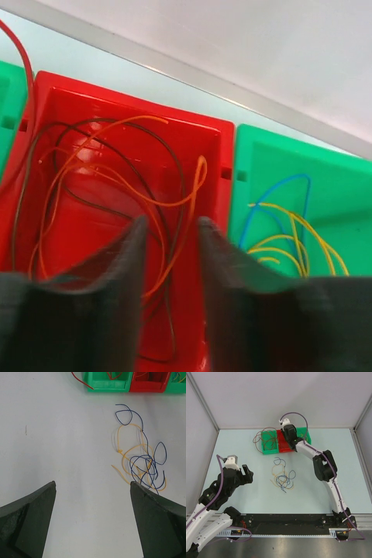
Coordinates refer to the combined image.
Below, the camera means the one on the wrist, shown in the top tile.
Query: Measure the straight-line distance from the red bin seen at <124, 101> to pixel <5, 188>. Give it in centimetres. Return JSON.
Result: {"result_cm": 7.8}
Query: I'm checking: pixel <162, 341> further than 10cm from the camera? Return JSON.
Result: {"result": true}
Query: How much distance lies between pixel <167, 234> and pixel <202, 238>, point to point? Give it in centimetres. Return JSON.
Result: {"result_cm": 11.5}
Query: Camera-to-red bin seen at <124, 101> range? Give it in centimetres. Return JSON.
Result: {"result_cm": 17.2}
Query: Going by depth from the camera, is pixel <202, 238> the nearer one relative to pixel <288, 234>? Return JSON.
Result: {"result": true}
